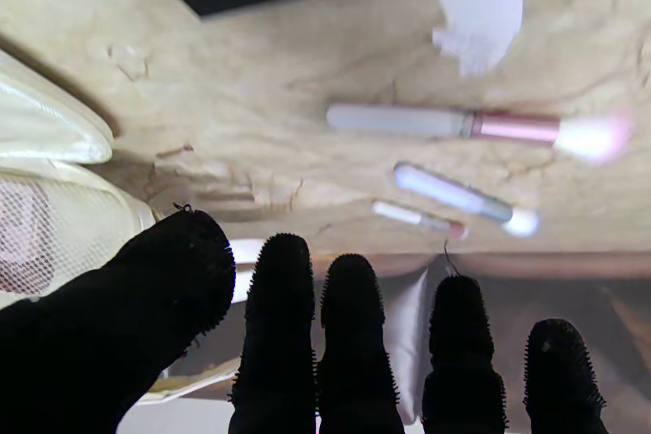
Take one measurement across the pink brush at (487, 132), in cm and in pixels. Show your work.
True size ≈ 13.6 cm
Edge pixels: (332, 125), (627, 140)
Apparent size = √((627 − 332)² + (140 − 125)²) = 295 px
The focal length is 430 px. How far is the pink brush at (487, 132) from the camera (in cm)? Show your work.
Depth = focal length × true size / apparent size = 430 × 13.6 / 295 = 19.8 cm
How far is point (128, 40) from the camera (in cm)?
16.0
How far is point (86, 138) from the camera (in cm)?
22.0
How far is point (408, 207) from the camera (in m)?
0.358
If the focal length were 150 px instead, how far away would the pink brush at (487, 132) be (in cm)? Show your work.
Depth = focal length × true size / apparent size = 150 × 13.6 / 295 = 6.9 cm
